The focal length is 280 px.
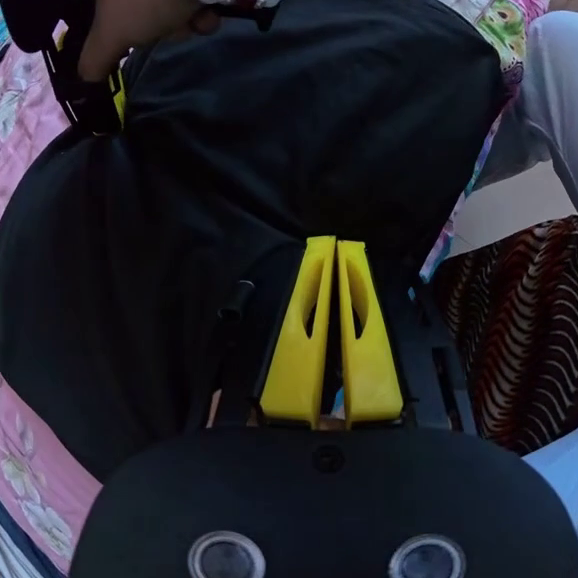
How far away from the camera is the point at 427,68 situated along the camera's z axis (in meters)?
0.135

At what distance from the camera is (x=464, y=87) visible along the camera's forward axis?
140 millimetres

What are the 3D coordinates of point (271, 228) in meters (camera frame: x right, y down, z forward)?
(-0.010, -0.033, 0.154)

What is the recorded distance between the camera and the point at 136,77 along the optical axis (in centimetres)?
16.9

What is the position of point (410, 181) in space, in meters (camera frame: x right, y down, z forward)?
(0.075, -0.066, 0.154)

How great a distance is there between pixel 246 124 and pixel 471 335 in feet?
1.168

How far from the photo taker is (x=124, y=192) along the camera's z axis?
0.159m

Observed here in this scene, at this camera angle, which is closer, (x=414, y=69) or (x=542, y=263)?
(x=414, y=69)

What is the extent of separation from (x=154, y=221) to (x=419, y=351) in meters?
0.156

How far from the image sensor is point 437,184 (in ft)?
0.523

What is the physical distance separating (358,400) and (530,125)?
36.4 centimetres

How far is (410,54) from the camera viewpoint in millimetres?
132

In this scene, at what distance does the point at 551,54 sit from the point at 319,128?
0.955 feet

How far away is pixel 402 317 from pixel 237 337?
0.050m

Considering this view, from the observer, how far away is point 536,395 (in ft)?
0.617

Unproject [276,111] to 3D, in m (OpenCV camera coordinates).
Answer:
(-0.011, -0.104, 0.147)

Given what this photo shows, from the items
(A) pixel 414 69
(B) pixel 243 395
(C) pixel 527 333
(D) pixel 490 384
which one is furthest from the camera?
(D) pixel 490 384

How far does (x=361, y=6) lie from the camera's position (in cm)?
12.7

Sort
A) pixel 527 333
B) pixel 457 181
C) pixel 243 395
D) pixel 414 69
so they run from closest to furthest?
pixel 243 395 < pixel 414 69 < pixel 457 181 < pixel 527 333

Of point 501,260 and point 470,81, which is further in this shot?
point 501,260

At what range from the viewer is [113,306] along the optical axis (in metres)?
0.162

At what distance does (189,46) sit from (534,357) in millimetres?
396
